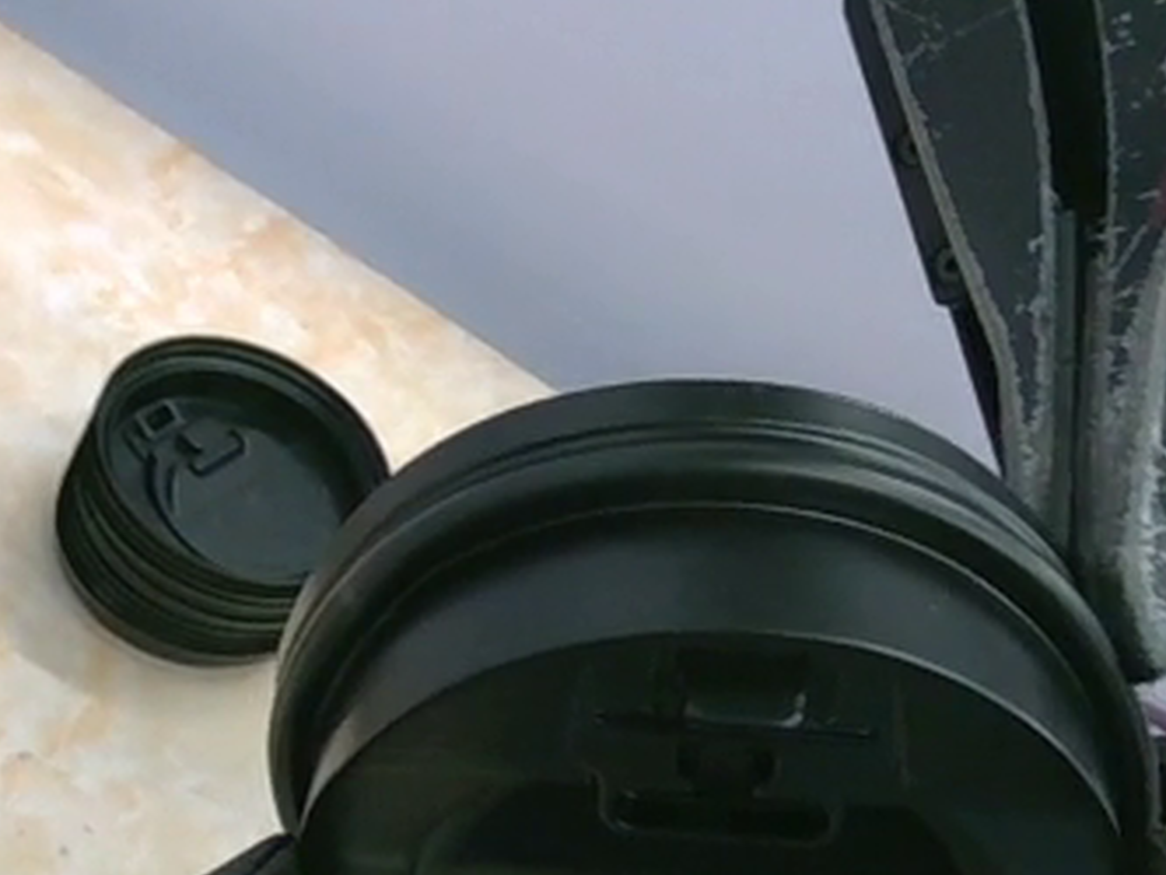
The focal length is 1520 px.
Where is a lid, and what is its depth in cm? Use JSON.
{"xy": [222, 474], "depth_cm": 46.3}
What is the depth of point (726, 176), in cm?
67.1
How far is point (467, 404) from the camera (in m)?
0.64
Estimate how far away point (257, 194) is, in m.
0.66
